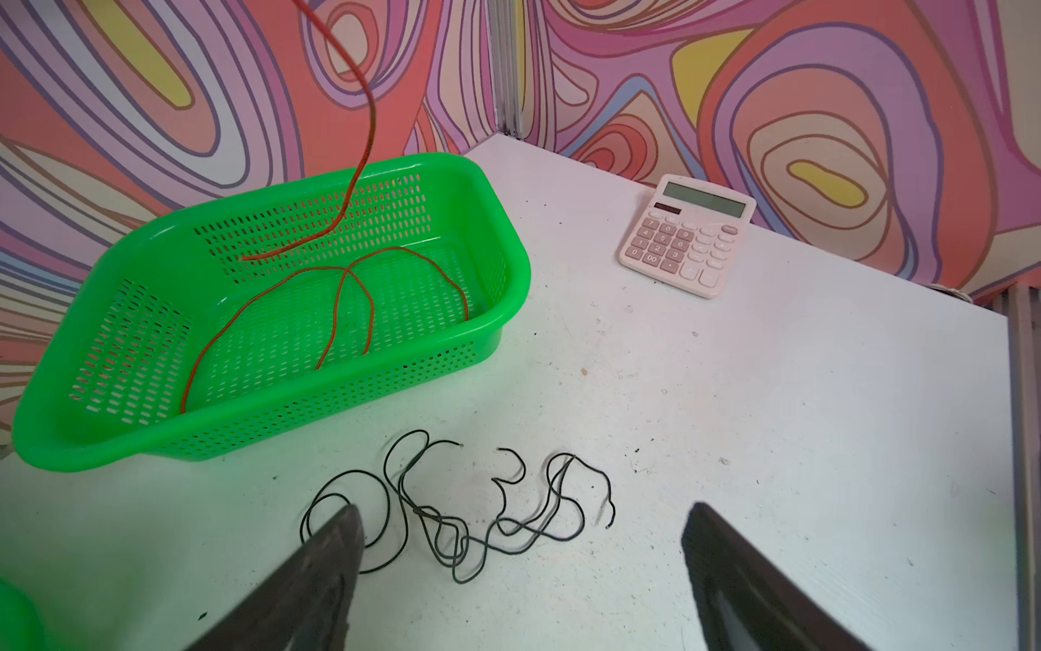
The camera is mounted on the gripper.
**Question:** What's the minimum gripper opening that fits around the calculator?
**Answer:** 120mm

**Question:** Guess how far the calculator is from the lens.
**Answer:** 434mm

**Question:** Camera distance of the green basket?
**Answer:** 377mm

